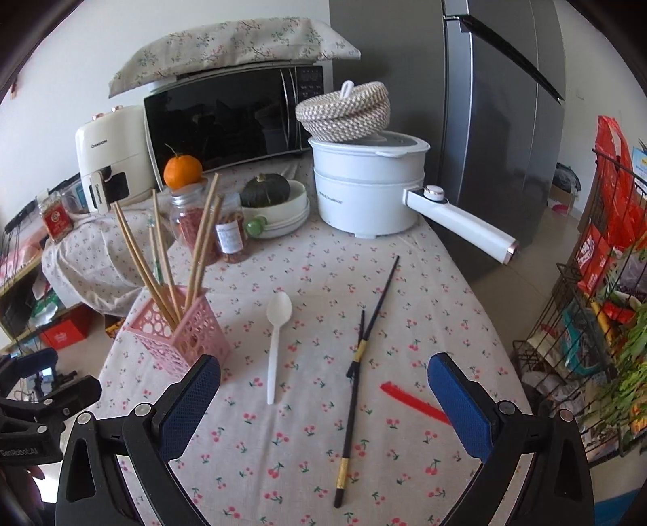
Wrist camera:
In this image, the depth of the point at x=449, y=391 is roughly 8.5 centimetres.
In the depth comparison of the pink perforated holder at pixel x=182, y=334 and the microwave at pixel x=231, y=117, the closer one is the pink perforated holder.
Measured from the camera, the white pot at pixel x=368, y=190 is 39.3 centimetres away.
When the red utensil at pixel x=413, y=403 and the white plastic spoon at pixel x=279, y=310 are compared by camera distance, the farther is the white plastic spoon.
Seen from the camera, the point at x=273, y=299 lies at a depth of 34.6 centimetres.
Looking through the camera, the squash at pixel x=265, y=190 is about 44.0 centimetres away.
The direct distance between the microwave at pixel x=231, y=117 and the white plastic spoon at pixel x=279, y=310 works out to 47.5 centimetres.
